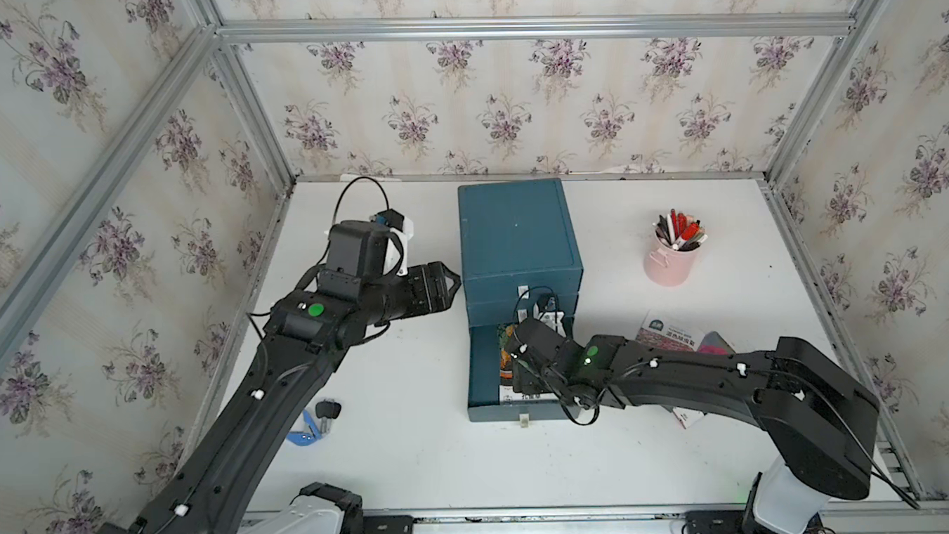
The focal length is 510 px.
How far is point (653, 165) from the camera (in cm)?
125.7
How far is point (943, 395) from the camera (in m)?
0.79
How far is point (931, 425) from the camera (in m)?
0.83
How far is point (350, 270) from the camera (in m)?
0.56
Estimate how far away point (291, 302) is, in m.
0.52
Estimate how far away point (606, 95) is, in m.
1.12
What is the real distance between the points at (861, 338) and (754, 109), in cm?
51.8
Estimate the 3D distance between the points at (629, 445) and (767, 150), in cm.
78.8
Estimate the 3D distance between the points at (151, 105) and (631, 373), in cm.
79.3
